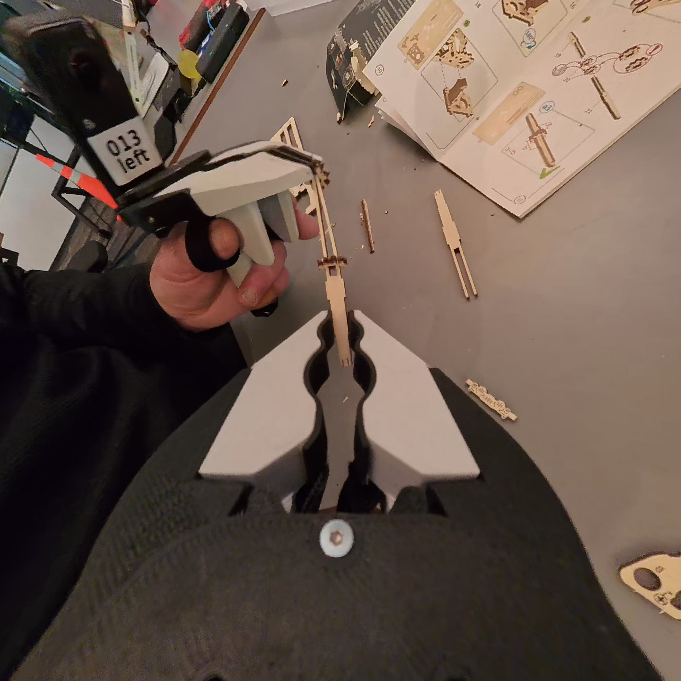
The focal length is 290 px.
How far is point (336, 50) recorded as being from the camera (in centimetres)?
29.8

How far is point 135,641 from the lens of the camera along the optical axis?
3.9 centimetres

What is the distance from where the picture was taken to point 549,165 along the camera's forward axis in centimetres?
18.1

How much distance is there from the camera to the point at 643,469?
13.1 cm

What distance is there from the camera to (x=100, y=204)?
11.393 feet

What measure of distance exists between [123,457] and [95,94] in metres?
0.23

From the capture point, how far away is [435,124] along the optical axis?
219mm

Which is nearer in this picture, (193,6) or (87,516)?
(87,516)

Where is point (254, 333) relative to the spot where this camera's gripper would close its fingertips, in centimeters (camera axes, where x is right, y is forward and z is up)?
(-9.6, 16.5, -0.8)

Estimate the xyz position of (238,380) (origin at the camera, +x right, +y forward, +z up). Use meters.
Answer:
(-0.032, 0.089, -0.012)

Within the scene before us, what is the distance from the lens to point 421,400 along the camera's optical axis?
8.3cm

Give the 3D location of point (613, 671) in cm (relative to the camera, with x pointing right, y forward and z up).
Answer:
(3.6, 3.7, -4.3)

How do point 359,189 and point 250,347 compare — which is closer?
point 359,189

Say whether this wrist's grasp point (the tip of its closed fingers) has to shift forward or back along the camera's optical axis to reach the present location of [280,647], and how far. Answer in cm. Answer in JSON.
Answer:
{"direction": "back", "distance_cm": 11.4}

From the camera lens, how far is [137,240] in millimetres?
2613

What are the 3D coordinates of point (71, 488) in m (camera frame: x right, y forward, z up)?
(-0.172, 0.182, -0.095)

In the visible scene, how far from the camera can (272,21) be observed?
1.516ft

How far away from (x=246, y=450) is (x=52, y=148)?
4.54 metres

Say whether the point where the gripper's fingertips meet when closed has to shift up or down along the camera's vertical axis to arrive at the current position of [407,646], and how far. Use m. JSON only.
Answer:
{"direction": "down", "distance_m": 0.056}

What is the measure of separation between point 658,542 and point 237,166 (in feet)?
0.84

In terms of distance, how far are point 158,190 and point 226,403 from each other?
163mm

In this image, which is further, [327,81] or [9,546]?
[327,81]

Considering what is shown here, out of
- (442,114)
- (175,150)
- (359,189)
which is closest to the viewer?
(442,114)

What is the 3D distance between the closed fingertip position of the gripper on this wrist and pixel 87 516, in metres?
0.20

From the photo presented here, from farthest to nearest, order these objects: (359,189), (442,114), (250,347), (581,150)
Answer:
(250,347) > (359,189) > (442,114) > (581,150)

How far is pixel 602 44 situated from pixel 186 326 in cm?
36.6

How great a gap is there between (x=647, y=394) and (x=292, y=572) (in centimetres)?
17.8
